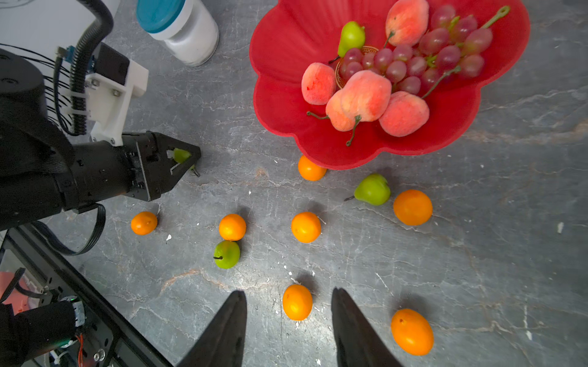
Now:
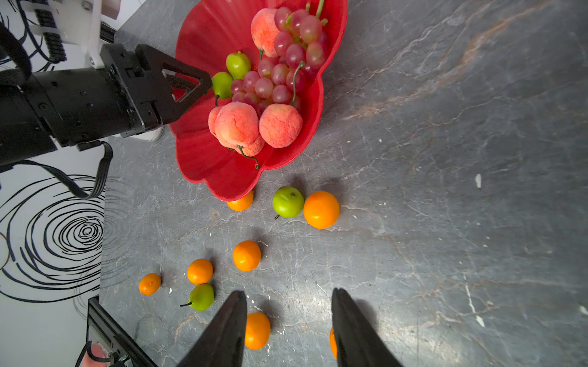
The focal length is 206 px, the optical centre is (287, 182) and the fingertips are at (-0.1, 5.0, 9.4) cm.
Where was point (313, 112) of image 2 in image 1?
[446, 117]
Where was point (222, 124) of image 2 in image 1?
[364, 88]
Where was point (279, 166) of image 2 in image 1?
[402, 153]
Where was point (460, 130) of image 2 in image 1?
[557, 183]
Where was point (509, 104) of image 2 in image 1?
out of view
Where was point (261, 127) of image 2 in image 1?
[396, 109]
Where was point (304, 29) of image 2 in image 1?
[474, 38]
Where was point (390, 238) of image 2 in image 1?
[467, 251]
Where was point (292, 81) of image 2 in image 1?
[433, 79]
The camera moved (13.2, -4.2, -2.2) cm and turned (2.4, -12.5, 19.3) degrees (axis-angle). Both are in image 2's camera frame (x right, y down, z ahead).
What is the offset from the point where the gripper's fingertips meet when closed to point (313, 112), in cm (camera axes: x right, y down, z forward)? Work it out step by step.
Same point in image 1: (446, 117)
Lens distortion: small
Without the rotation = (446, 117) rotated by (-2.4, 12.5, -19.3) degrees = (490, 47)
Shift in x = 490 - 313 = 177 px
Pixels from centre = 490 - 287 = 203 px
Depth = (focal length · move right - pixels from centre · move ahead) / shift = (206 · 13.2 - 203 · (-2.2)) / 177 = (2719.2 - (-446.6)) / 177 = 3165.8 / 177 = 17.9 cm
Right of the camera ≈ 2.3 cm
Down from the camera ≈ -5.7 cm
Offset = (right, down, depth) - fingertips = (2.3, -5.7, 17.9) - (-0.1, 5.0, 9.4) = (2.4, -10.7, 8.5) cm
Is that point where the fingertips would close? no
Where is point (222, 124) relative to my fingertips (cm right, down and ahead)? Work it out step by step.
Same point in image 1: (364, 88)
Lens distortion: small
Without the rotation = (364, 88) rotated by (-2.4, 12.5, -19.3) degrees = (379, 61)
Shift in x = 379 - 222 = 157 px
Pixels from centre = 379 - 287 = 92 px
Depth = (focal length · move right - pixels from centre · move ahead) / shift = (206 · 13.2 - 92 · (-2.2)) / 157 = (2719.2 - (-202.4)) / 157 = 2921.6 / 157 = 18.6 cm
Right of the camera ≈ -5.9 cm
Down from the camera ≈ -4.9 cm
Offset = (right, down, depth) - fingertips = (-5.9, -4.9, 18.6) - (-0.1, 5.0, 9.4) = (-5.8, -9.9, 9.2) cm
Is that point where the fingertips would close? no
